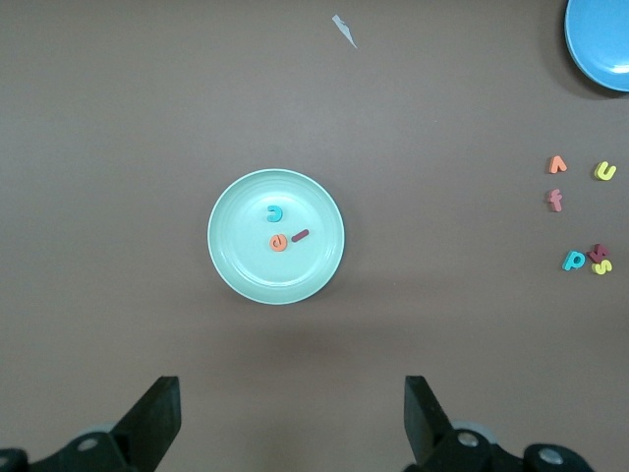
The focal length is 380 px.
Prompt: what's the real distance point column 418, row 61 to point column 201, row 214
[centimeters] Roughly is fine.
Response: 39 cm.

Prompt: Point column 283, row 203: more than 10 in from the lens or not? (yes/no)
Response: Yes.

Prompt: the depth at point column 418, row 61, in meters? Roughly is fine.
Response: 0.55 m.

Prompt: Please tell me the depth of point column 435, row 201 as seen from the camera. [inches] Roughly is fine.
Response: 22 in.

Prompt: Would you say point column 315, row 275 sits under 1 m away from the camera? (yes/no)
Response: Yes.

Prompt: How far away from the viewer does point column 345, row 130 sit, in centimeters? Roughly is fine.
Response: 56 cm.

